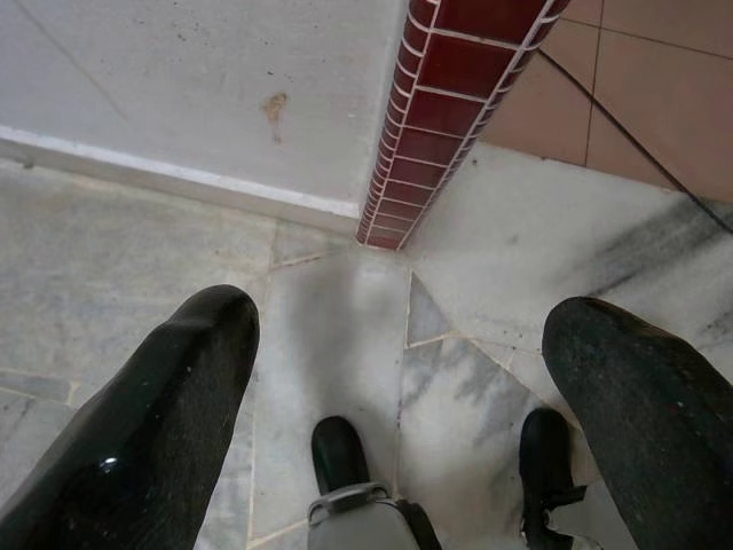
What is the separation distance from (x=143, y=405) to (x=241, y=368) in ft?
0.104

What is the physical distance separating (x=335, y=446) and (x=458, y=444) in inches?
7.13

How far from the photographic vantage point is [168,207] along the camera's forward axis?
70.2 cm

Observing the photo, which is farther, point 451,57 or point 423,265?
point 423,265

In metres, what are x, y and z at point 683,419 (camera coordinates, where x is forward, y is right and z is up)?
(0.064, 0.042, -0.019)

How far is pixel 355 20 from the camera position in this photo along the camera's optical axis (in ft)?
0.923

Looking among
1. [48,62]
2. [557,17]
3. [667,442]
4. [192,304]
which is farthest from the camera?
[48,62]

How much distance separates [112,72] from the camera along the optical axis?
0.415m

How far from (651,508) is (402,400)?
0.629 meters

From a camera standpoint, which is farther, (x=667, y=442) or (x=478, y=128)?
(x=478, y=128)

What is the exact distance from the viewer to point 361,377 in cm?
68.3

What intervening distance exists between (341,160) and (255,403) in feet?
1.228

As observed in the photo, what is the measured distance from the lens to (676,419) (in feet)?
0.213

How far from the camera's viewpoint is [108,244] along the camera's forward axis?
686 mm

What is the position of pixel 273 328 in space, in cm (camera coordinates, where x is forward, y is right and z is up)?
(68.5, -14.5, -7.5)

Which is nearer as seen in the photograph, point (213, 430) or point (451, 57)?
point (213, 430)

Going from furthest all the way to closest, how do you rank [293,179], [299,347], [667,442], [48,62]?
[299,347] → [293,179] → [48,62] → [667,442]

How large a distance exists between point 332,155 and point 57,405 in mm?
519

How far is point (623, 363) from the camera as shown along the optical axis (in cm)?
7.6

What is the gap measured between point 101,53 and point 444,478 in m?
0.642

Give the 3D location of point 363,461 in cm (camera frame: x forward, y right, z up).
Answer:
(64.9, -1.2, -25.6)

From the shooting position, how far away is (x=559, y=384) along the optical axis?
99 mm

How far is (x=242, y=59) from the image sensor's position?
0.350 metres
